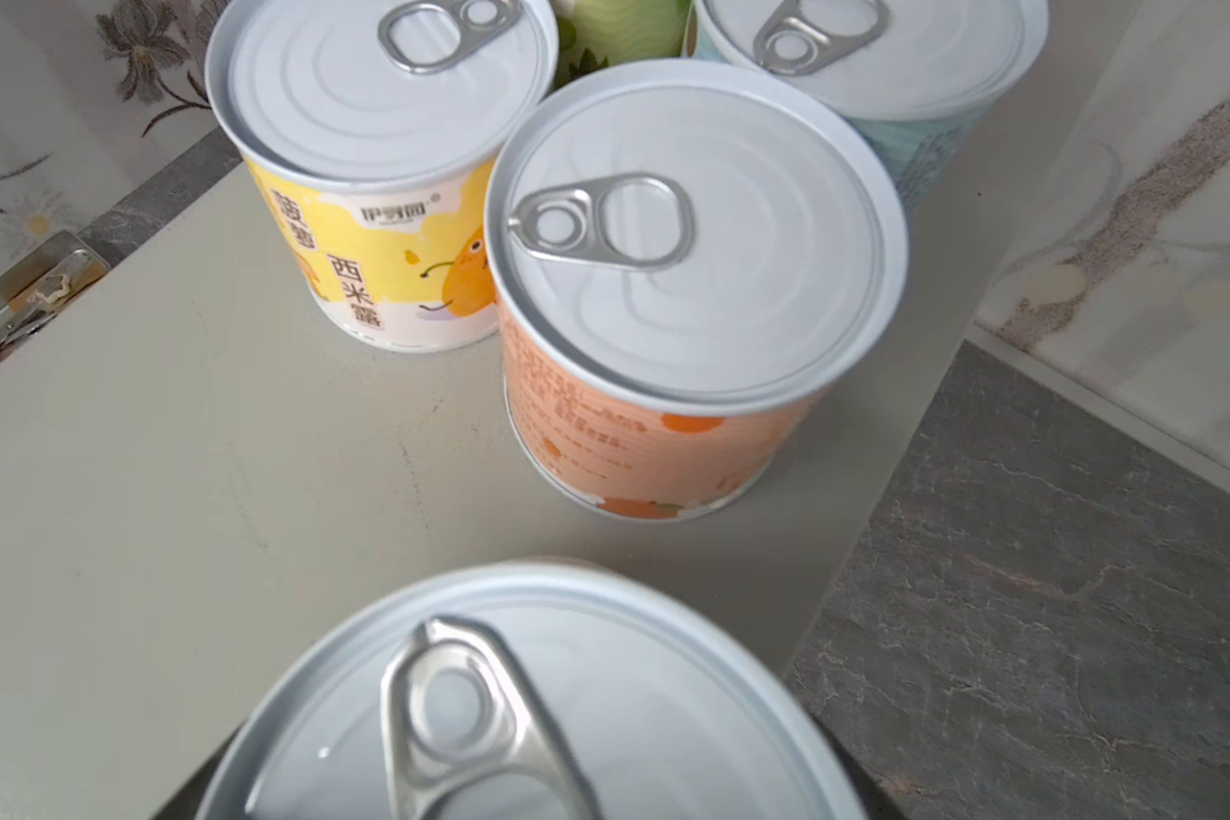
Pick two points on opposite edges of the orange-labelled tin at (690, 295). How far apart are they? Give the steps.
Actual size ≈ 7.3 cm
Endpoints: (512, 140), (814, 403)
Size in the image = sqrt((814 - 512)^2 + (403 - 140)^2) = 400 px
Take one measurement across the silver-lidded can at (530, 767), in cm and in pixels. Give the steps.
Actual size ≈ 7.5 cm
Endpoints: (219, 767), (841, 767)
Size in the image = 841 - 219 = 622 px
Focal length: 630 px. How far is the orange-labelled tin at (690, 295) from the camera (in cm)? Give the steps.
Distance from the camera = focal length * actual size / size in the image = 630 * 7.3 / 400 = 11.5 cm
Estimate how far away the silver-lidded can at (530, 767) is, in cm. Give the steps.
Distance from the camera = focal length * actual size / size in the image = 630 * 7.5 / 622 = 7.6 cm
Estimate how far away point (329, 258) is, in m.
0.144
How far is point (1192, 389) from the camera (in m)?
0.516
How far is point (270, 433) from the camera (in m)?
0.167
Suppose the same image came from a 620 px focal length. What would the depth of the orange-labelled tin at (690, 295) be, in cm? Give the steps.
Distance from the camera = focal length * actual size / size in the image = 620 * 7.3 / 400 = 11.3 cm
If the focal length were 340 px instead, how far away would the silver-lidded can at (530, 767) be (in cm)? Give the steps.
Distance from the camera = focal length * actual size / size in the image = 340 * 7.5 / 622 = 4.1 cm
